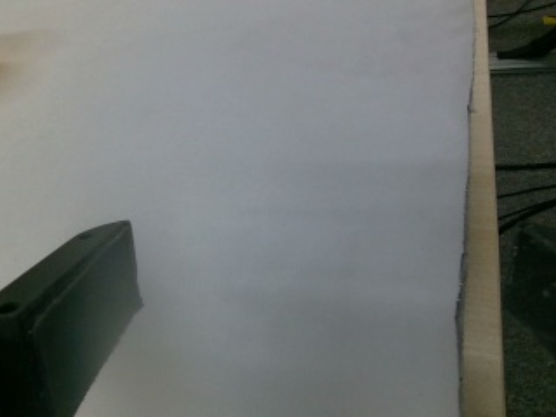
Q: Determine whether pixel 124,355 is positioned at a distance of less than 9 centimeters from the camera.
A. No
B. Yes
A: A
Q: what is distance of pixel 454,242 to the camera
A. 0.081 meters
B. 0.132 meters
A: B
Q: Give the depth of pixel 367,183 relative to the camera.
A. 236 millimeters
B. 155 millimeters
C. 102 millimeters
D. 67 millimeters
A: B
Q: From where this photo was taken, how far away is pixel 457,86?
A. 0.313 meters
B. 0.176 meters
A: B
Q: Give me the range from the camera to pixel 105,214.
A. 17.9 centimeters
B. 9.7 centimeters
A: A
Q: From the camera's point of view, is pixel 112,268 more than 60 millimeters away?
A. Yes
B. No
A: A
